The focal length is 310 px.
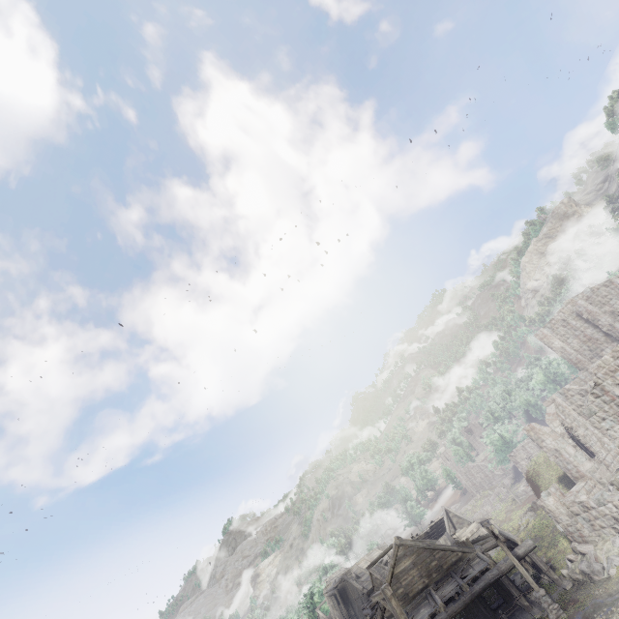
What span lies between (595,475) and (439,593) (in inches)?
542

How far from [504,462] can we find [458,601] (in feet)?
164

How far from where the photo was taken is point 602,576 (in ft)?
55.4

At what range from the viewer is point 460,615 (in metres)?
24.4

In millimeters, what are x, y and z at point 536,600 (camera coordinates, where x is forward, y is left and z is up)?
(19016, -13935, -17857)

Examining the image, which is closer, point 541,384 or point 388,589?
point 388,589

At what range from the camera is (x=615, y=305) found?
31000 mm

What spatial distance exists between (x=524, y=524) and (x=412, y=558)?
16.5m

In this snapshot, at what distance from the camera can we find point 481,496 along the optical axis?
71750mm

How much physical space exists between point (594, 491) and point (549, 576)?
697cm

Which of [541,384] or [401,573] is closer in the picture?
[401,573]

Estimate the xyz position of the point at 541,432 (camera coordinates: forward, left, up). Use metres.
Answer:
(24.41, -18.27, -9.72)

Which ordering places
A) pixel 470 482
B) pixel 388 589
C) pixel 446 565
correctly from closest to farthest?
pixel 388 589
pixel 446 565
pixel 470 482

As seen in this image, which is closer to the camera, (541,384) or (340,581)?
(340,581)

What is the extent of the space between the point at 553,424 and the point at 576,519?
8.49m

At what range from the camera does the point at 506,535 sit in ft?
69.8

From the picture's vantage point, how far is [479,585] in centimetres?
1919

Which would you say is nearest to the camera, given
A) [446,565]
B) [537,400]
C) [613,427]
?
[613,427]

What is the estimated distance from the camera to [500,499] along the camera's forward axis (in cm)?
6216

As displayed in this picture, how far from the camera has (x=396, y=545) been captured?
2288 cm

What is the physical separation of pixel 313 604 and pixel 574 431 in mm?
70772

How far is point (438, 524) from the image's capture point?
1785 inches

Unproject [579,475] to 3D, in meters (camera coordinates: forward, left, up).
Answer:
(22.72, -19.84, -12.18)
